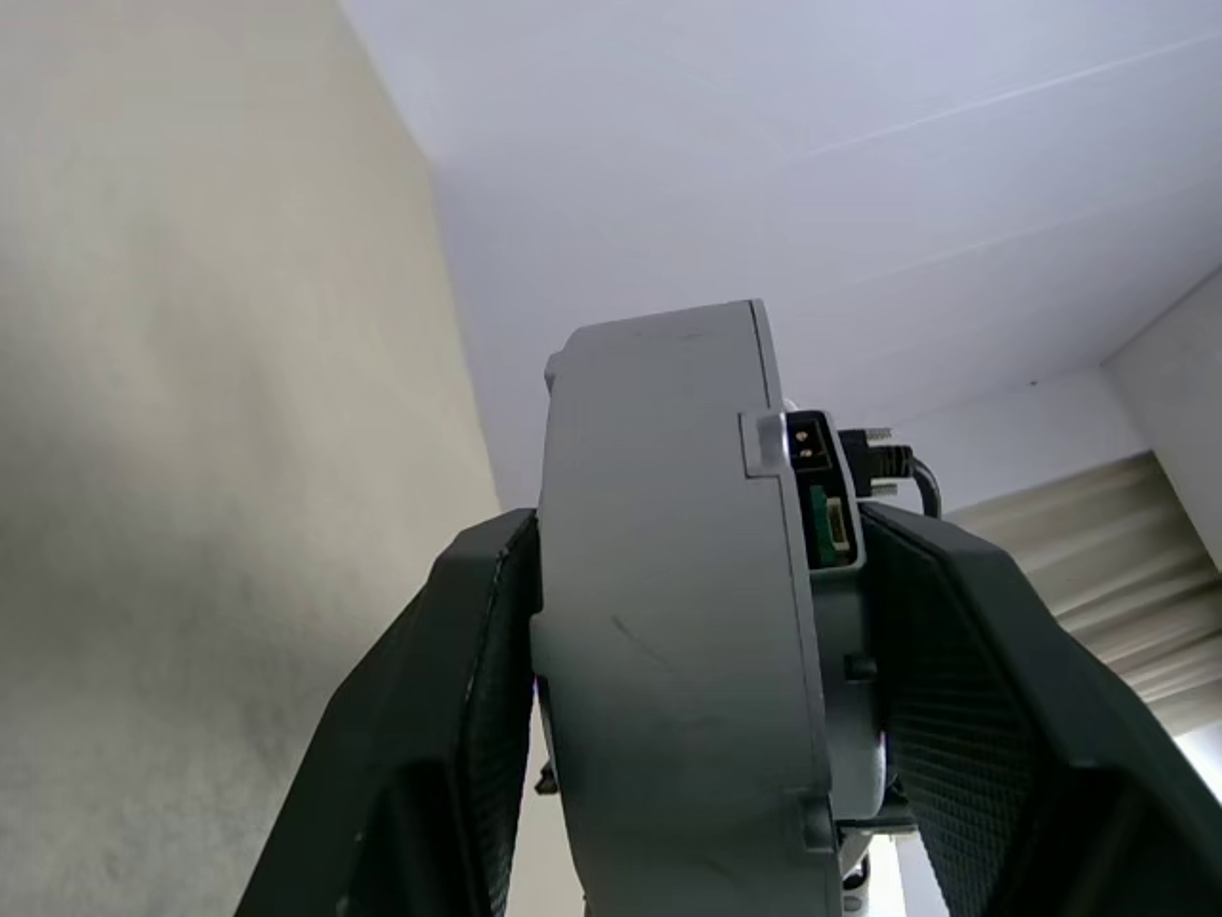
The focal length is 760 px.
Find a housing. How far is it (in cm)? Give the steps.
Pixel: (669, 629)
Opposite edges: (533, 642), (811, 605)
Apparent size = √((811 − 533)² + (642 − 605)²) = 280 px
Physical size ≈ 2.9 cm
Distance = focal length × physical size ÷ apparent size = 760 × 2.9 ÷ 280 = 7.9 cm
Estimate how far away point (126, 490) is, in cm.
19.8
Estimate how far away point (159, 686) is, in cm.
18.7
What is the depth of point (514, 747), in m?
0.08
